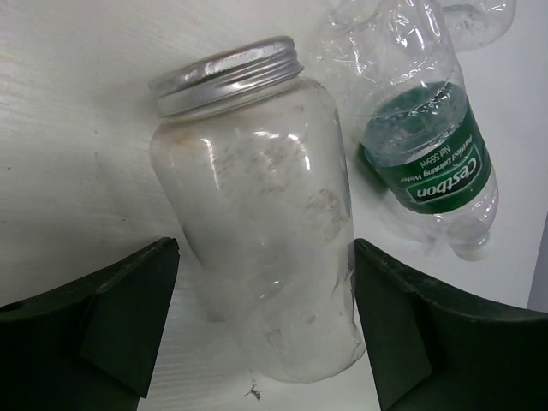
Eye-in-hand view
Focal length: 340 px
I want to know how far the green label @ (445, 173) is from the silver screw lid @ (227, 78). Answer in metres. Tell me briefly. Somewhere around 0.142 m.
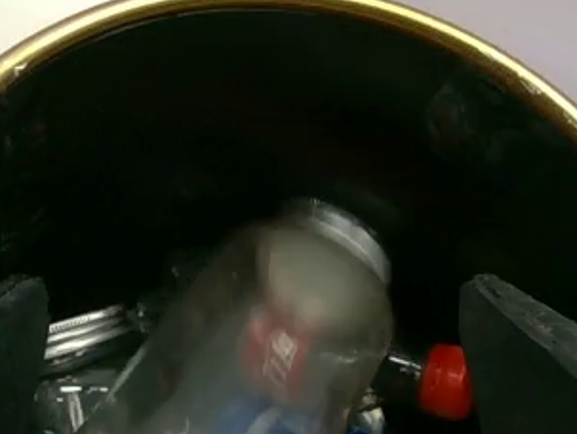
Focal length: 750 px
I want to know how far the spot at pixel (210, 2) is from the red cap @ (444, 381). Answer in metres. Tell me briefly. Somewhere around 0.170 m.
